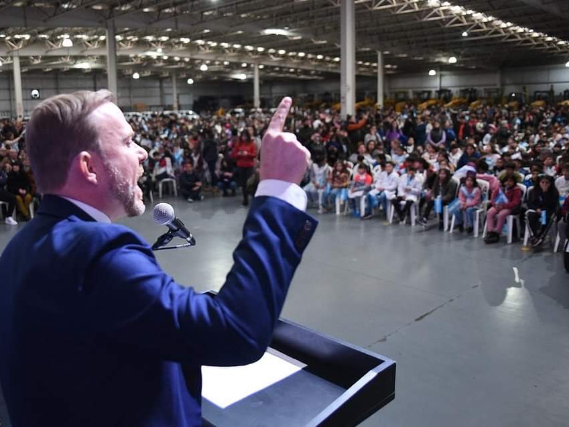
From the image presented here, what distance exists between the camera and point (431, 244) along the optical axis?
6.03m

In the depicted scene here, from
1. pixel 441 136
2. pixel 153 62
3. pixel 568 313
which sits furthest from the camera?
pixel 153 62

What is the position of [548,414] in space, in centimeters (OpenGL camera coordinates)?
(139, -106, -257)

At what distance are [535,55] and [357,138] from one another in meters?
20.7

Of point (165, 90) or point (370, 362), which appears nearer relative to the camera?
point (370, 362)

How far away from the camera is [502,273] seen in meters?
4.91

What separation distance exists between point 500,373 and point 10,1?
13879 mm

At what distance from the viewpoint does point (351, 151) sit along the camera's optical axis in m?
10.3

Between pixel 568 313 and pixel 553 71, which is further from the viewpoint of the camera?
pixel 553 71

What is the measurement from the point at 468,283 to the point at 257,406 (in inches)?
152

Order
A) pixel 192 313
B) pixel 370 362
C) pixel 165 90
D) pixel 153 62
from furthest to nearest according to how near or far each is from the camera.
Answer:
pixel 165 90 → pixel 153 62 → pixel 370 362 → pixel 192 313

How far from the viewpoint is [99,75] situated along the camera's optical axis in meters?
31.0

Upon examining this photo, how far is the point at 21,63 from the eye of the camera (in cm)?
2427

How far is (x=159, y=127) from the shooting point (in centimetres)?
1610

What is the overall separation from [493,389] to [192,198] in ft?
23.8

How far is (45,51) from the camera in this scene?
18798 millimetres

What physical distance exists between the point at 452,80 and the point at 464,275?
101ft

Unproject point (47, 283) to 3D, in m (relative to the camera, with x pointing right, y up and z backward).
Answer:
(-0.33, -0.10, -0.70)

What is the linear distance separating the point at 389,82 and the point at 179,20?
946 inches

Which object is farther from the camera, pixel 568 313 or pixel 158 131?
pixel 158 131

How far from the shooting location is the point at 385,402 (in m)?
1.25

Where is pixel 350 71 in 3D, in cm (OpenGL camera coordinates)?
(149, 323, -1116)

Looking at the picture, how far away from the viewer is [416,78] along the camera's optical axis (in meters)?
34.3
